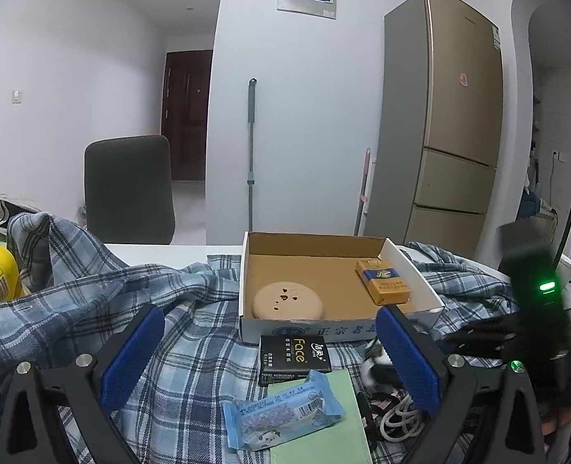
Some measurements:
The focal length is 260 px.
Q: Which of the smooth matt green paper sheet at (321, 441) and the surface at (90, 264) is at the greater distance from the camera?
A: the surface at (90, 264)
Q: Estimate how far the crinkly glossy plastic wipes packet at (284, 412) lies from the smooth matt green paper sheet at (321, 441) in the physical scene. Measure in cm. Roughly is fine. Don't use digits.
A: four centimetres
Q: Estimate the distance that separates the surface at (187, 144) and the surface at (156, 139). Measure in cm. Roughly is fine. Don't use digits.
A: three hundred ten centimetres
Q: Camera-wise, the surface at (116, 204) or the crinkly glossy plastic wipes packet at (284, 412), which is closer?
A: the crinkly glossy plastic wipes packet at (284, 412)
